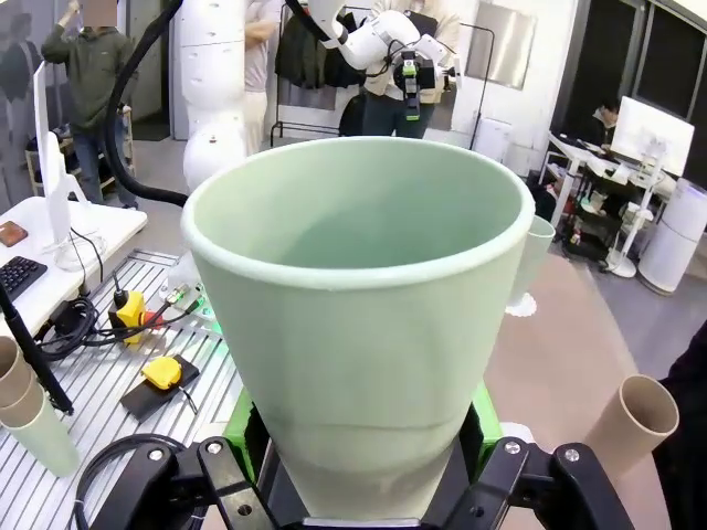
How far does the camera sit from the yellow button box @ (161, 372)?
63.4 cm.
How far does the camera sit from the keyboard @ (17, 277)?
69.8 cm.
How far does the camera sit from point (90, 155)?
213.0 cm.
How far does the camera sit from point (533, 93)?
351.8 cm.
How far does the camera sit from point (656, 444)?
30.8 cm.
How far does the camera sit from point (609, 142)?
306.3 cm.
